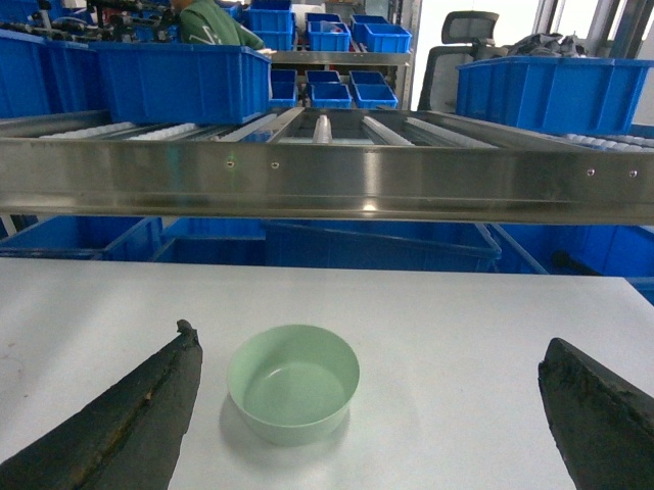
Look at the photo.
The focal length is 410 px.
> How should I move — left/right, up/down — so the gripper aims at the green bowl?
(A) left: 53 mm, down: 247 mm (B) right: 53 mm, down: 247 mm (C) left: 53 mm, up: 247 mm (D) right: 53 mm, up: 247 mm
(A)
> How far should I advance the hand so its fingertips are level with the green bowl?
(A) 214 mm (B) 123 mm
(A)
